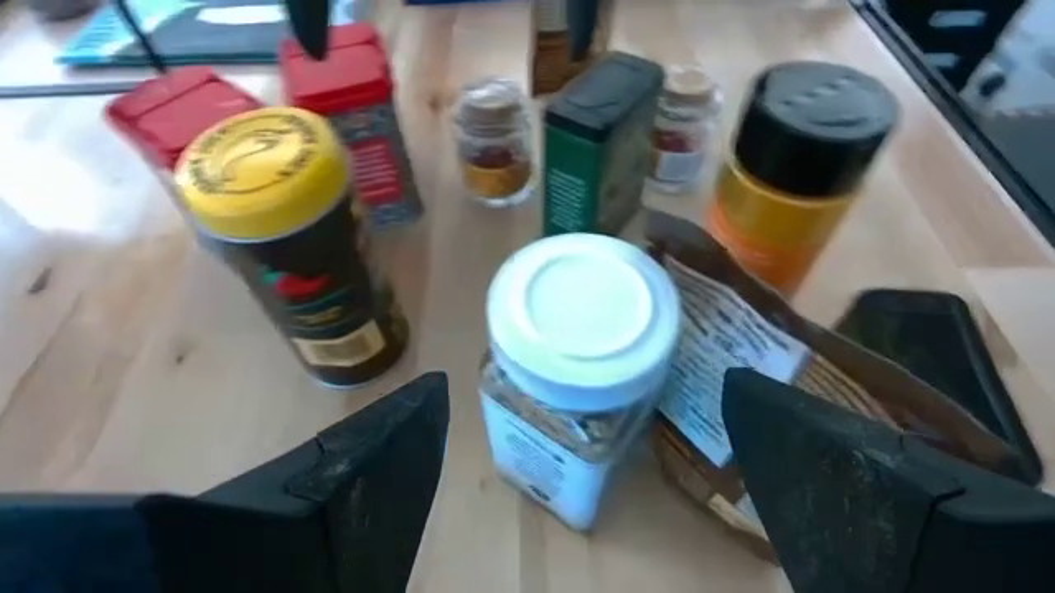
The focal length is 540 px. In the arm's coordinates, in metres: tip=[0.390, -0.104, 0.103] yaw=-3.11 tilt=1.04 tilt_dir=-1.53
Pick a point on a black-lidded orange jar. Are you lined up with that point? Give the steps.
Black-lidded orange jar: at (798, 157)
Spot straight below the gripper: (578, 421)
Gap right in the picture ≈ 0.072 m
Gap up in the picture ≈ 0.081 m
Picture right, in the arm's axes = (cos(yaw), sin(yaw)) = (cos(-3.11), sin(-3.11)) = (-1.000, -0.032)
Picture up, in the arm's axes = (-sin(yaw), cos(yaw)) = (0.032, -1.000)
Move = gap right × picture right + gap up × picture up = 0.072 × (-1.000, -0.032) + 0.081 × (0.032, -1.000) = (-0.069, -0.083) m
Goal = tip + move = (0.390, -0.104) + (-0.069, -0.083) = (0.321, -0.187) m
Length of the move = √((-0.069)² + (-0.083)²) = 0.108 m
Lined up (within 0.02 m)? 0.108 ≥ 0.02, so no
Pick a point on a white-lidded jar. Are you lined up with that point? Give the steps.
White-lidded jar: at (576, 371)
Spot straight below the gripper: (578, 421)
Gap right in the picture ≈ 0.000 m
Gap up in the picture ≈ 0.006 m
Picture right, in the arm's axes = (cos(yaw), sin(yaw)) = (cos(-3.11), sin(-3.11)) = (-1.000, -0.032)
Picture up, in the arm's axes = (-sin(yaw), cos(yaw)) = (0.032, -1.000)
Move = gap right × picture right + gap up × picture up = 0.000 × (-1.000, -0.032) + 0.006 × (0.032, -1.000) = (0.000, -0.006) m
Goal = tip + move = (0.390, -0.104) + (0.000, -0.006) = (0.390, -0.110) m
Length of the move = √(0.000² + (-0.006)²) = 0.006 m
Lined up (within 0.02 m)? 0.006 < 0.02, so yes
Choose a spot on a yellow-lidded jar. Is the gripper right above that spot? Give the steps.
Yellow-lidded jar: at (290, 231)
Spot straight below the gripper: (578, 421)
Gap right in the picture ≈ -0.080 m
Gap up in the picture ≈ 0.060 m
Picture right, in the arm's axes = (cos(yaw), sin(yaw)) = (cos(-3.11), sin(-3.11)) = (-1.000, -0.032)
Picture up, in the arm's axes = (-sin(yaw), cos(yaw)) = (0.032, -1.000)
Move = gap right × picture right + gap up × picture up = -0.080 × (-1.000, -0.032) + 0.060 × (0.032, -1.000) = (0.082, -0.057) m
Goal = tip + move = (0.390, -0.104) + (0.082, -0.057) = (0.472, -0.161) m
Length of the move = √(0.082² + (-0.057)²) = 0.100 m
Lined up (within 0.02 m)? 0.100 ≥ 0.02, so no
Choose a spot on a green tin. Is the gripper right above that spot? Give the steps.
Green tin: at (597, 140)
Spot straight below the gripper: (578, 421)
Gap right in the picture ≈ 0.016 m
Gap up in the picture ≈ 0.128 m
Picture right, in the arm's axes = (cos(yaw), sin(yaw)) = (cos(-3.11), sin(-3.11)) = (-1.000, -0.032)
Picture up, in the arm's axes = (-sin(yaw), cos(yaw)) = (0.032, -1.000)
Move = gap right × picture right + gap up × picture up = 0.016 × (-1.000, -0.032) + 0.128 × (0.032, -1.000) = (-0.012, -0.129) m
Goal = tip + move = (0.390, -0.104) + (-0.012, -0.129) = (0.378, -0.233) m
Length of the move = √((-0.012)² + (-0.129)²) = 0.130 m
Lined up (within 0.02 m)? 0.130 ≥ 0.02, so no
